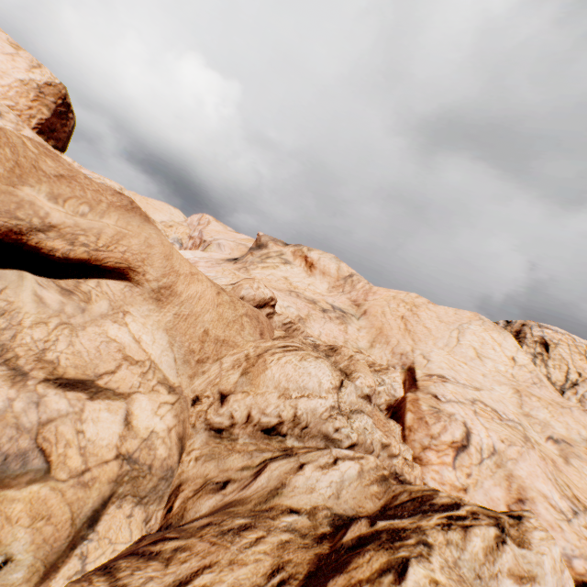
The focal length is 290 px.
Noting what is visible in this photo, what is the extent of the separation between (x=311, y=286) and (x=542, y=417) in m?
20.5

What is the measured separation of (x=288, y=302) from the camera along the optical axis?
22.0 m

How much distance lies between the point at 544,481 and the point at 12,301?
1988 centimetres

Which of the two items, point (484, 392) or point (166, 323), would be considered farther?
point (484, 392)

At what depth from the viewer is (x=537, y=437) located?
1406 centimetres

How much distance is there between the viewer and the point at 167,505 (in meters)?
7.98

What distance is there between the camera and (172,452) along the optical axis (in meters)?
8.65

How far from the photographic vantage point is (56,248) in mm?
8477

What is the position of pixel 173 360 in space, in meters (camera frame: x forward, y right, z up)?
(10.39, -4.24, -2.39)

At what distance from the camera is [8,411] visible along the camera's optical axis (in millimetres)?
6160

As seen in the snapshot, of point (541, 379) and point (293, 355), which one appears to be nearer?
point (293, 355)

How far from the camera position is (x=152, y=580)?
13.9ft

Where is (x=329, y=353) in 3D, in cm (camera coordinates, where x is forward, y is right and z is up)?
(1348, 166, -276)

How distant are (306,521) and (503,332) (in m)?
21.5

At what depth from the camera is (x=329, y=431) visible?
916 cm

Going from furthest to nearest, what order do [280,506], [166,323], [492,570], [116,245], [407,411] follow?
[407,411]
[166,323]
[116,245]
[280,506]
[492,570]

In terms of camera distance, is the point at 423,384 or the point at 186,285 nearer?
the point at 186,285

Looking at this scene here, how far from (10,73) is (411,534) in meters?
83.6

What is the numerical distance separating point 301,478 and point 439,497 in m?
2.84

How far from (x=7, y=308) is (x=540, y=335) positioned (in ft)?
273

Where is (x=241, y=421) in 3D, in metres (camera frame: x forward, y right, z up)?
(9.42, -1.66, -4.11)

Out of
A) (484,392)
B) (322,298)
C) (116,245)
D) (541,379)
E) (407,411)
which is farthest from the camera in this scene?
(322,298)

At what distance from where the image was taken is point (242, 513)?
5930 mm
